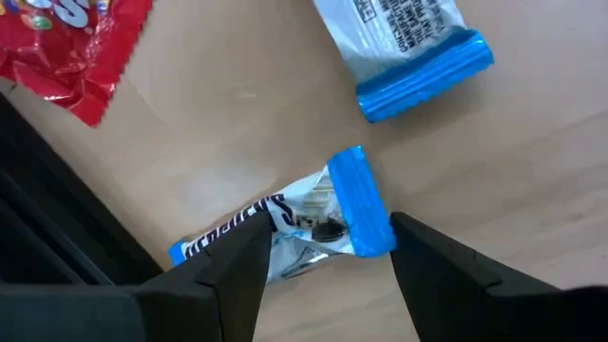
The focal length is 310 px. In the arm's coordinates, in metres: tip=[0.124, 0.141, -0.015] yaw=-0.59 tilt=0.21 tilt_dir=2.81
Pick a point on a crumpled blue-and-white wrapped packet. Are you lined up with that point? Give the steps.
Crumpled blue-and-white wrapped packet: pixel (284, 223)
Spot straight below the gripper: (334, 227)
Offset right in the image ≈ -0.016 m
Offset up in the image ≈ 0.004 m
Image right, in the arm's axes = (cos(yaw), sin(yaw)) = (cos(-0.59), sin(-0.59)) = (0.831, -0.556)
Image up, in the arm's axes = (-sin(yaw), cos(yaw)) = (0.556, 0.831)
Move = offset right * image right + offset up * image up = -0.016 * (0.831, -0.556) + 0.004 * (0.556, 0.831) = (-0.011, 0.012) m
Goal = tip + move = (0.124, 0.141) + (-0.011, 0.012) = (0.113, 0.153) m
Length of the move = sqrt((-0.011)^2 + 0.012^2) = 0.016 m
Lined up (within 0.02 m)? 0.016 < 0.02, so yes
